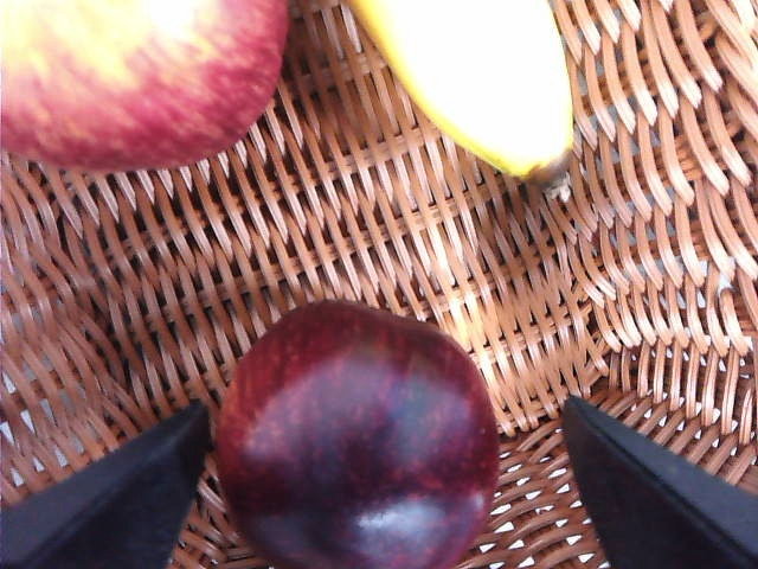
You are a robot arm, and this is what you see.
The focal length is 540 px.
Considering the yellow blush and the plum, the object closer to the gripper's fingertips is the plum.
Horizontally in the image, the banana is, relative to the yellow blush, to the right.
